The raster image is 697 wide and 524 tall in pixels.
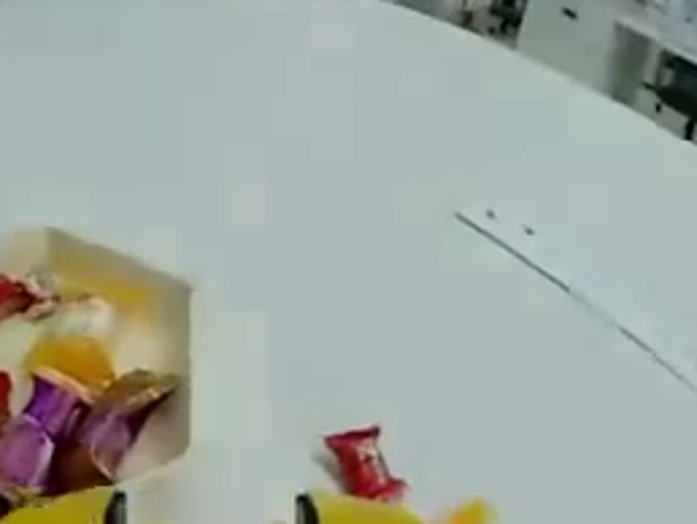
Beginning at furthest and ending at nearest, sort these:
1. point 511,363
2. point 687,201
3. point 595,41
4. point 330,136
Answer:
point 595,41, point 687,201, point 330,136, point 511,363

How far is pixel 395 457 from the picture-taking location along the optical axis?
0.933 feet

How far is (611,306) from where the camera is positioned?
0.424 meters

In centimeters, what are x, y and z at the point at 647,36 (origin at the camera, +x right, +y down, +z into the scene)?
(118.1, -80.4, 181.4)

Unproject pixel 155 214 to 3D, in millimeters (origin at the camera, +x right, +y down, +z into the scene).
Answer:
(-143, -35, 402)

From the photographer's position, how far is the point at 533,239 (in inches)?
18.81

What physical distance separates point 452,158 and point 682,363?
0.994 feet

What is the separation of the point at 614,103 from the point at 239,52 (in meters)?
0.626

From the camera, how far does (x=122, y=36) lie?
0.706 metres

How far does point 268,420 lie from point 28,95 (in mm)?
468

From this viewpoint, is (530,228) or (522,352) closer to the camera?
(522,352)

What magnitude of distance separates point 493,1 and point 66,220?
365.5 centimetres

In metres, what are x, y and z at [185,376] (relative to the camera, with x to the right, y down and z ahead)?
(-0.077, 0.056, 0.262)

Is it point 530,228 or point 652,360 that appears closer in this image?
point 652,360

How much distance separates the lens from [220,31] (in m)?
0.777

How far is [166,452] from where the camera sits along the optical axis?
9.38 inches

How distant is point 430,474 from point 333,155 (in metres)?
0.325

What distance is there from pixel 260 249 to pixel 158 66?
1.220 feet

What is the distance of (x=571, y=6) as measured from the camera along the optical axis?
6.400 ft

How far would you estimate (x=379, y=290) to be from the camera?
1.268 ft

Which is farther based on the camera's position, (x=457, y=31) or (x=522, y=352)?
(x=457, y=31)

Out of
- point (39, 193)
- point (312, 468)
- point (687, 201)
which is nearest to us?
point (312, 468)

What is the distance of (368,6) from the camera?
105.0cm
